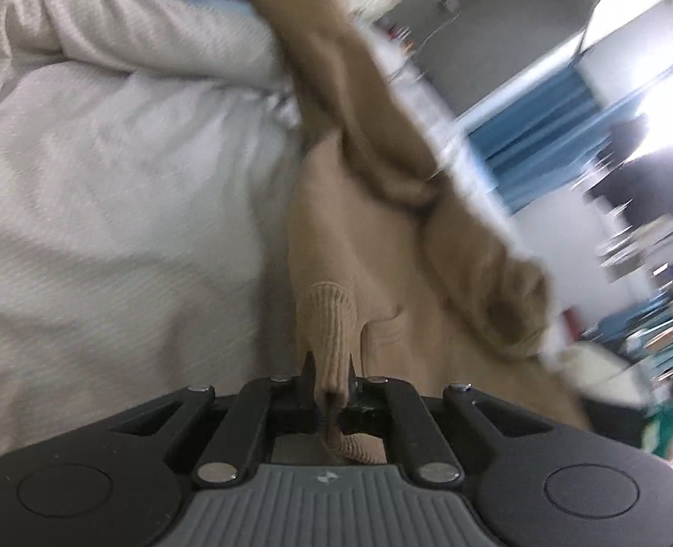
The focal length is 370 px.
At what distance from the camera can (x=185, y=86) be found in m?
0.344

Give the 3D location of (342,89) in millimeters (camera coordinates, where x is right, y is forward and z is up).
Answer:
(7, 412, 220)

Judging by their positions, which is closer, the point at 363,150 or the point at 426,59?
the point at 363,150

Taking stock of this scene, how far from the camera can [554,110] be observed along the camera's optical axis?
187.3cm

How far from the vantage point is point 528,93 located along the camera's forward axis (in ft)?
6.253

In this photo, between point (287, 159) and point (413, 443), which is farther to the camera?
point (287, 159)

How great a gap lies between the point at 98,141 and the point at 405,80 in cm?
85.7

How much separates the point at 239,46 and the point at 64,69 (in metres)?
0.196

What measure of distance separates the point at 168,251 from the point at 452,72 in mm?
1625

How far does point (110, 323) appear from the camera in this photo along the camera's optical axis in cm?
20.3

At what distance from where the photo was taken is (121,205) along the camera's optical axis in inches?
9.53

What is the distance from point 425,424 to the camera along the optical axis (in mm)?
80

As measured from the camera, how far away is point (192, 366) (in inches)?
9.08

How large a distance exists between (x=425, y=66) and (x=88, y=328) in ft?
5.624

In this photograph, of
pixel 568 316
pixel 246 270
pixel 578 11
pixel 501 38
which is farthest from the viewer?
pixel 568 316

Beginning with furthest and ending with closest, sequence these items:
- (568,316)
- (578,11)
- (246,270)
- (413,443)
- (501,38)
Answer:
(568,316)
(501,38)
(578,11)
(246,270)
(413,443)

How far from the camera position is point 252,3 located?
36.8 centimetres

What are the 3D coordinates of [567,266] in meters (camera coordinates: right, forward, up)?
(1.574, 2.214, 0.052)

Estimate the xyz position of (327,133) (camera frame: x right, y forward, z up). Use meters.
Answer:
(-0.010, 0.415, 0.163)

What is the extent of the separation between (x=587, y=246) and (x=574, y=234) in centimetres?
12.7

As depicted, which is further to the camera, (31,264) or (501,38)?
(501,38)

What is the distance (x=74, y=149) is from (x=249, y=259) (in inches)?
6.85

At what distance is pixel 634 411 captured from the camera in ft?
2.016
